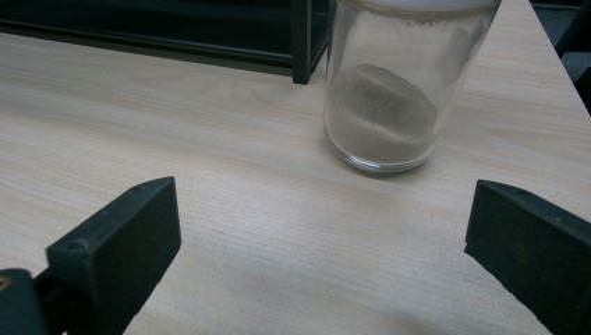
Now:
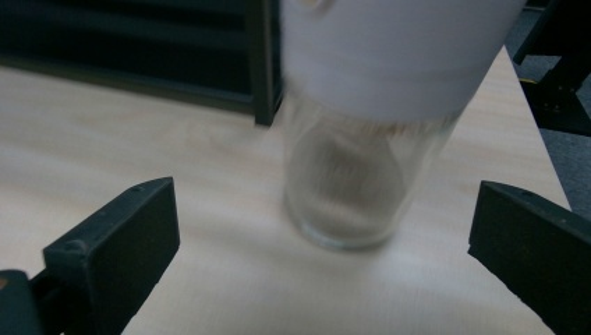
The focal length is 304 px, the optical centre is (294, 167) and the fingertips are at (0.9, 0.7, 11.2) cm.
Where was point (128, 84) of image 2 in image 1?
[180, 50]
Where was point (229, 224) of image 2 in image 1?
[271, 156]
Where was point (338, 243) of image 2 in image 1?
[374, 166]
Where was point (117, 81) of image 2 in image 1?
[170, 48]
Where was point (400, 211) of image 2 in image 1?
[435, 134]
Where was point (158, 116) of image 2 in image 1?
[206, 76]
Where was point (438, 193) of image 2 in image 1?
[471, 135]
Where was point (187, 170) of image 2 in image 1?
[232, 117]
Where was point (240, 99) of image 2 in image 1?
[281, 58]
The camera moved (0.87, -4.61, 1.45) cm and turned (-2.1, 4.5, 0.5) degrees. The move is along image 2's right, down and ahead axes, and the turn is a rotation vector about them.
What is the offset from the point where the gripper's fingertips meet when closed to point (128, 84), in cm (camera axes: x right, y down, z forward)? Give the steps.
Same point in image 1: (180, 50)
Lens distortion: small
Corrected for the turn = (180, 50) rotated by (2.1, -4.5, -0.5) degrees = (149, 34)
Disparity in y = 34 − 84 = -50 px
Pixels from centre = 34 − 167 = -133 px
Depth = (focal length × move down − pixels from centre × move ahead) ÷ disparity = (304 × (-4.61) − (-133) × 1.45) ÷ (-50) = (-1401.44 − (-192.85)) ÷ (-50) = -1208.59 ÷ (-50) = 24.2 cm
Right of the camera = (x − centre x) × depth ÷ focal length = (128 − 294) × 24.2 ÷ 304 = -13.2 cm
Down from the camera = (y − centre y) × depth ÷ focal length = (84 − 167) × 24.2 ÷ 304 = -6.6 cm
From the fingertips = (right, down, depth) − fingertips = (-13.2, -6.6, 24.2) − (0.9, 0.7, 11.2) = (-14.1, -7.3, 13.0) cm
If I closed now, would that point be between the fingertips? no
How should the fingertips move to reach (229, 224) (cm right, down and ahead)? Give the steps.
Same point in image 1: (271, 156)
Lens distortion: small
Corrected for the turn = (271, 156) rotated by (2.1, -4.5, -0.5) degrees = (247, 145)
Disparity in y = 145 − 224 = -79 px
Pixels from centre = 145 − 167 = -22 px
Depth = (focal length × move down − pixels from centre × move ahead) ÷ disparity = (304 × (-4.61) − (-22) × 1.45) ÷ (-79) = (-1401.44 − (-31.9)) ÷ (-79) = -1369.54 ÷ (-79) = 17.3 cm
Right of the camera = (x − centre x) × depth ÷ focal length = (229 − 294) × 17.3 ÷ 304 = -3.7 cm
Down from the camera = (y − centre y) × depth ÷ focal length = (224 − 167) × 17.3 ÷ 304 = 3.2 cm
From the fingertips = (right, down, depth) − fingertips = (-3.7, 3.2, 17.3) − (0.9, 0.7, 11.2) = (-4.6, 2.5, 6.1) cm
If I closed now, would that point be between the fingertips? no
